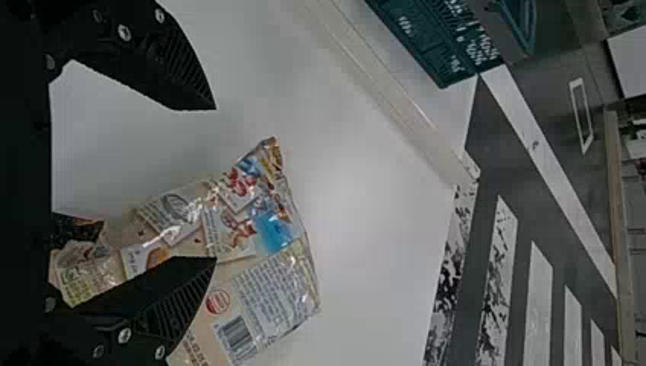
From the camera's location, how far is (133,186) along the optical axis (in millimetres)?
267

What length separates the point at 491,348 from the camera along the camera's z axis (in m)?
2.16

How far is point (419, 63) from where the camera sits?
0.61m

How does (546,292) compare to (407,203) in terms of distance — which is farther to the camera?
(546,292)

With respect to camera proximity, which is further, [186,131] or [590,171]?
[590,171]

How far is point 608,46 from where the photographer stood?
7.71 meters

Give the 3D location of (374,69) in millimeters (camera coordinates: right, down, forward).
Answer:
(65, -159, 468)

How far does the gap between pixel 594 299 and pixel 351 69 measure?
514.1 centimetres

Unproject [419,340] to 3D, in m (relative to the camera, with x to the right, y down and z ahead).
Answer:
(0.135, 0.236, 0.487)

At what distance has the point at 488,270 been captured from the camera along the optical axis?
228.8 centimetres

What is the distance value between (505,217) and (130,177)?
111.95 inches

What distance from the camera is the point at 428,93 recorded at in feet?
2.02

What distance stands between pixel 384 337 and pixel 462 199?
76.37 inches

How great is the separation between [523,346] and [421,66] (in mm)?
2731

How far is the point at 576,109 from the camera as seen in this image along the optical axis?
16.557 feet

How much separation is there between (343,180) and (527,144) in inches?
135.42

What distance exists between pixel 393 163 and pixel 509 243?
100.12 inches

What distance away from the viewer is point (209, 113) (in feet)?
1.05

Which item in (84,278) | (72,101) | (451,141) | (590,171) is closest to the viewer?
(84,278)

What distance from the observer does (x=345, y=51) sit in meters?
0.45

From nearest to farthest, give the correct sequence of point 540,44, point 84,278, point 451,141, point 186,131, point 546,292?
point 84,278 < point 186,131 < point 451,141 < point 546,292 < point 540,44

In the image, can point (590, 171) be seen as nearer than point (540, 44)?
No

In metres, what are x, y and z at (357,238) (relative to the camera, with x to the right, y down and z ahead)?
(0.038, 0.074, 0.432)
